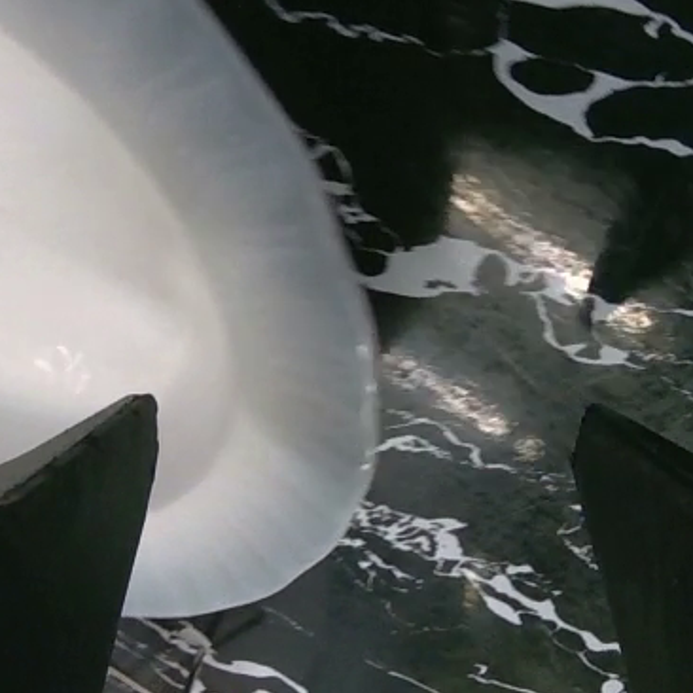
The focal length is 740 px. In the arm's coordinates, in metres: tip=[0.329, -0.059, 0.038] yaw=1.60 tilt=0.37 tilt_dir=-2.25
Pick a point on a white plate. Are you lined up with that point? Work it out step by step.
White plate: at (38, 205)
Where the gripper would land: (358, 415)
Offset right in the picture ≈ -0.083 m
Offset up in the picture ≈ 0.025 m
Picture right, in the arm's axes = (cos(yaw), sin(yaw)) = (cos(1.60), sin(1.60)) = (-0.029, 1.000)
Picture up, in the arm's axes = (-sin(yaw), cos(yaw)) = (-1.000, -0.029)
Move = offset right × picture right + offset up × picture up = -0.083 × (-0.029, 1.000) + 0.025 × (-1.000, -0.029) = (-0.023, -0.084) m
Target = tip + move = (0.329, -0.059) + (-0.023, -0.084) = (0.306, -0.143) m
Length of the move = √((-0.023)² + (-0.084)²) = 0.087 m
Lined up (within 0.02 m)? 0.087 ≥ 0.02, so no
